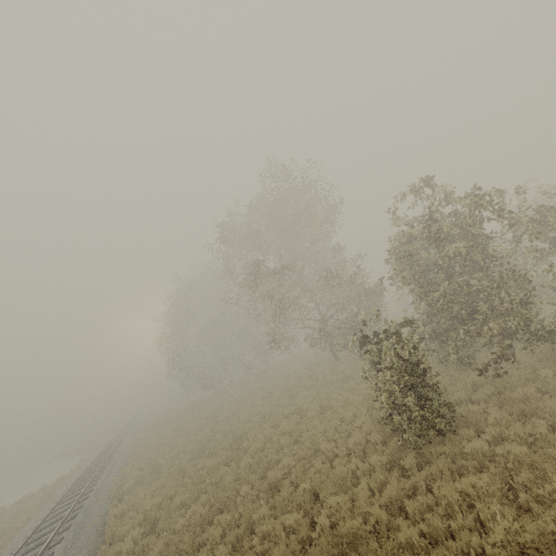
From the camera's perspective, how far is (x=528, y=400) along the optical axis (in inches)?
309

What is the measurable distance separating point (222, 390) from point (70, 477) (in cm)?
1678

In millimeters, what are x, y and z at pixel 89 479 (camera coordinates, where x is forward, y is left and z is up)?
(19734, 13352, -14338)

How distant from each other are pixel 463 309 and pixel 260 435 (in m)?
11.2

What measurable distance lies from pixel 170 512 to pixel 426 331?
42.7ft

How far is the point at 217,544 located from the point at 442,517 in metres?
6.16

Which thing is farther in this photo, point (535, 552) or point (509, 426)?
point (509, 426)

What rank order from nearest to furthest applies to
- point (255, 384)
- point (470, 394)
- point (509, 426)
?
point (509, 426)
point (470, 394)
point (255, 384)

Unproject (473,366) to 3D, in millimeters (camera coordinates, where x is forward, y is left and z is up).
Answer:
(11812, -8287, -3747)

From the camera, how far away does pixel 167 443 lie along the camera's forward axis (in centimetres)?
2109

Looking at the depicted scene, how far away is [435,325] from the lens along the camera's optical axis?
1287 centimetres

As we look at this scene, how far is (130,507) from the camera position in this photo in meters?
13.3

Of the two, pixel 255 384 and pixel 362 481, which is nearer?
pixel 362 481

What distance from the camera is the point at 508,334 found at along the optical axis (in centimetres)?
912

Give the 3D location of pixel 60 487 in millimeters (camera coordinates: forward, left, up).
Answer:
(23406, 18323, -17664)

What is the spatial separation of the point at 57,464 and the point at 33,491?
14.3 meters

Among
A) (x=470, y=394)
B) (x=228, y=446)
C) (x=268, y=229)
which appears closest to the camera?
(x=470, y=394)

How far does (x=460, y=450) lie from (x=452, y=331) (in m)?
5.52

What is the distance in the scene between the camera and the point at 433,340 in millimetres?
12492

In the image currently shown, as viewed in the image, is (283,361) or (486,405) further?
(283,361)

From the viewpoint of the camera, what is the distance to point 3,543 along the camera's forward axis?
14.4 m

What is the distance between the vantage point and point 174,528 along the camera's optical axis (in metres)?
9.61
